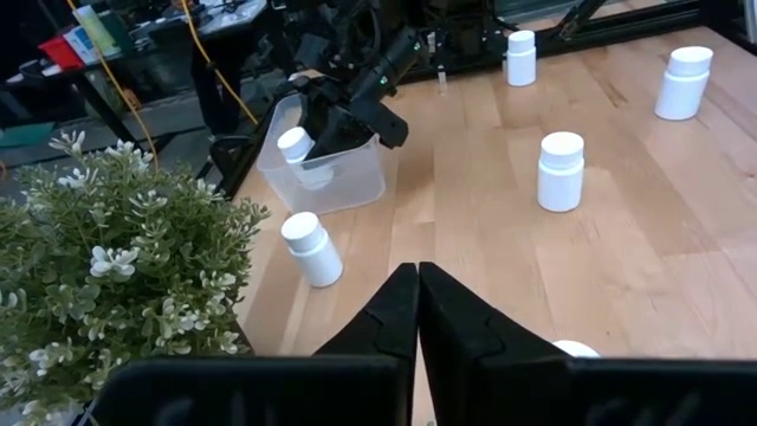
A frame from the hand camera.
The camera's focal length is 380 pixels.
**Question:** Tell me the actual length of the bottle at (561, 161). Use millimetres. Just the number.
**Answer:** 77

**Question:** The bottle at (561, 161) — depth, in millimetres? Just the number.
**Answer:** 343

